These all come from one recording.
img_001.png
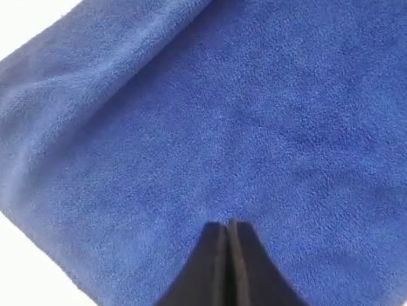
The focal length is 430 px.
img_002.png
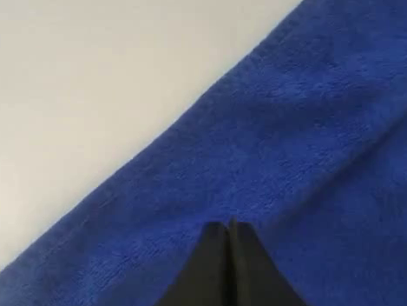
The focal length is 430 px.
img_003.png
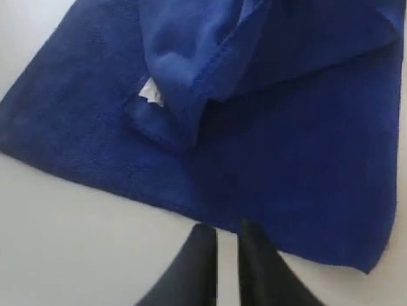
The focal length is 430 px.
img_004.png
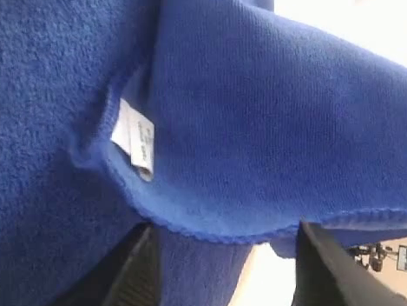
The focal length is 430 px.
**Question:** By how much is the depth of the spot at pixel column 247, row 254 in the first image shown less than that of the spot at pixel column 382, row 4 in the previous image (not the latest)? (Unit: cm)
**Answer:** 30.7 cm.

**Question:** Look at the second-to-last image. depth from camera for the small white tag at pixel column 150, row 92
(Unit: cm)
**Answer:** 32.2 cm.

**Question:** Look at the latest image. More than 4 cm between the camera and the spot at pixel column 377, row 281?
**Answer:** Yes.

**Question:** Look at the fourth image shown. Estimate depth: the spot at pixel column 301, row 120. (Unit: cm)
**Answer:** 14.6 cm.

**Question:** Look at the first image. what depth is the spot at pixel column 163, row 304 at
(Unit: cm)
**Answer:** 7.8 cm.

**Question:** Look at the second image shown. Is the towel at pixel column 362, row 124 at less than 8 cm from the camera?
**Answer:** No.

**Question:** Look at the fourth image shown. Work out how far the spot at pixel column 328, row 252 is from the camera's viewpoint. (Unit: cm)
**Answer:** 10.3 cm.

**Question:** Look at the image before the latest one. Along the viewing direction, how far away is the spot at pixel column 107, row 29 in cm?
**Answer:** 35.4 cm.

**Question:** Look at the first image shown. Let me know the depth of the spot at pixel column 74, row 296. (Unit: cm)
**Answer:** 27.0 cm.

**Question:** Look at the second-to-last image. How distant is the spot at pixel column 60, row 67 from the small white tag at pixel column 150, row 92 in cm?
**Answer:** 7.1 cm.

